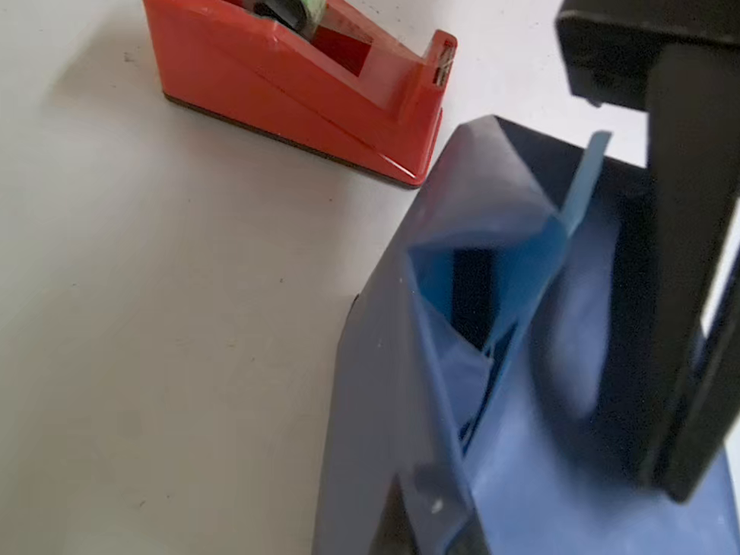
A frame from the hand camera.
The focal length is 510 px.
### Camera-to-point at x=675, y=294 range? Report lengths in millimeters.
94

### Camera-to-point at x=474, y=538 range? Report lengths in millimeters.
77

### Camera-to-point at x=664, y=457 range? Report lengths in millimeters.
100

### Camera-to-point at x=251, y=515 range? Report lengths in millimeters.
221

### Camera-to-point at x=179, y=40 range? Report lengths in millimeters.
245

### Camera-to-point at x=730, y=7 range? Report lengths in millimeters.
86

